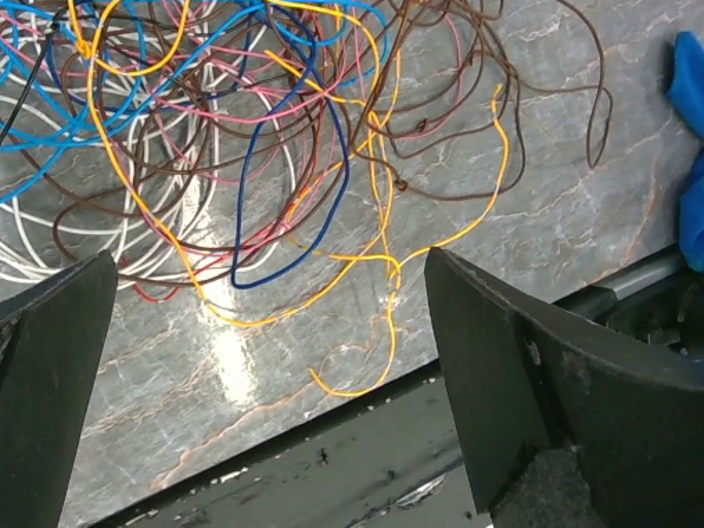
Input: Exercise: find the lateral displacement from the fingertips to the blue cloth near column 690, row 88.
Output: right: 30.5cm
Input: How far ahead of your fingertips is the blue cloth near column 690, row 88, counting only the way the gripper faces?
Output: ~23.0cm
